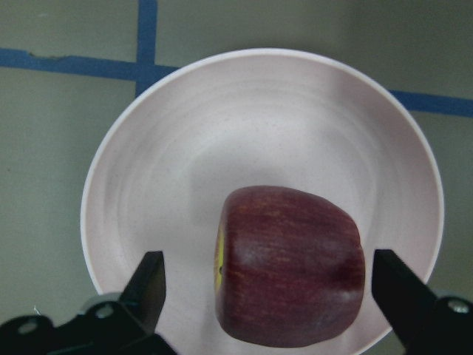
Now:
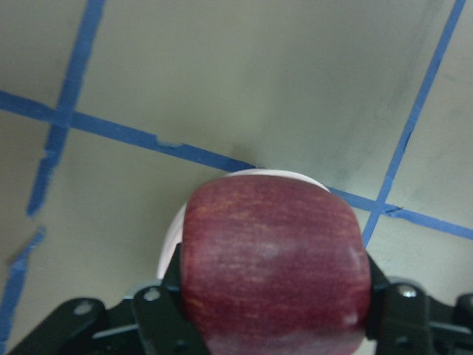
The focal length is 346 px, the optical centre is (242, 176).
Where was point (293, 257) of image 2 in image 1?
moved
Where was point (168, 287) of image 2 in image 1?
on the gripper
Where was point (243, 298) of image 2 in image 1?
moved
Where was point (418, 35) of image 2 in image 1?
out of view
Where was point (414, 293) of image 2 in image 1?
on the gripper
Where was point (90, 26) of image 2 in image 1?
out of view
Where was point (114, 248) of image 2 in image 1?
out of view
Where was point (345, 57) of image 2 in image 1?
out of view
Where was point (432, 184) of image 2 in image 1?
out of view
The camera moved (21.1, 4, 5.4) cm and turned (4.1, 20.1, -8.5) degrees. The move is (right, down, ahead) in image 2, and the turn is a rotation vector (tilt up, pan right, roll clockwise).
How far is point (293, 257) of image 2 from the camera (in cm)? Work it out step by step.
Match in image 1: it moved, so can't triangulate
Depth by eye ≈ 11.5 cm
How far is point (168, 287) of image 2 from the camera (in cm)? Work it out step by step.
Match in image 1: it moves with the camera, so can't triangulate
Depth by eye ≈ 11.5 cm
